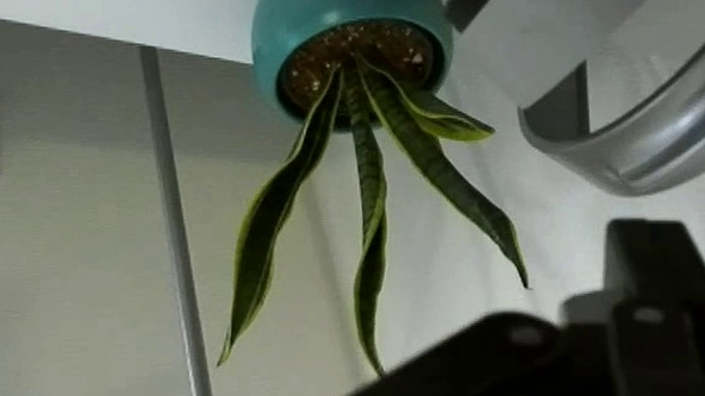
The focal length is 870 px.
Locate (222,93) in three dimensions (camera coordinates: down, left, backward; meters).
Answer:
(-0.156, 0.188, -1.343)

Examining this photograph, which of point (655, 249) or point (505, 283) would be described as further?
point (505, 283)

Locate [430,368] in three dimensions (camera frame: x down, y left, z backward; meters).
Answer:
(0.022, -0.010, -0.112)

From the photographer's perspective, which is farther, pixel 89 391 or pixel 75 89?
pixel 75 89

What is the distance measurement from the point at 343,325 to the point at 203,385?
0.511m

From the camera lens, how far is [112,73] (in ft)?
4.264

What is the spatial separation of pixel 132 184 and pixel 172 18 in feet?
1.808

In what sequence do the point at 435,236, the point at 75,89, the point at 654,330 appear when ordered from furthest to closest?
the point at 75,89 > the point at 435,236 > the point at 654,330

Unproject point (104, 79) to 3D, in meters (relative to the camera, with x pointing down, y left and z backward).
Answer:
(-0.167, 0.338, -1.286)

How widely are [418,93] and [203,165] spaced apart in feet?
2.285

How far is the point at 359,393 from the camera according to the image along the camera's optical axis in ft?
0.358

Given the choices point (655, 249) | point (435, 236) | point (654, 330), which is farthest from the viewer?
point (435, 236)

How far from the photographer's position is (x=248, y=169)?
4.252 feet

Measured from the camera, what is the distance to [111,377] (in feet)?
3.594

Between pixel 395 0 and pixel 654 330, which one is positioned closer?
pixel 654 330

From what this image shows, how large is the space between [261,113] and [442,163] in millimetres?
819

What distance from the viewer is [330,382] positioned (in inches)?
47.09

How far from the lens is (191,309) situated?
77.4 centimetres

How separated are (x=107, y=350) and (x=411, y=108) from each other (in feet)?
2.121

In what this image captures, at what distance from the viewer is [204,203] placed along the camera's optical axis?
123.3 cm

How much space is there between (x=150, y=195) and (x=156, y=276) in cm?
11.7

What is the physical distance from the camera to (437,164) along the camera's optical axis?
0.562 m

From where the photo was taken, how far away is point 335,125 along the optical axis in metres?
0.701
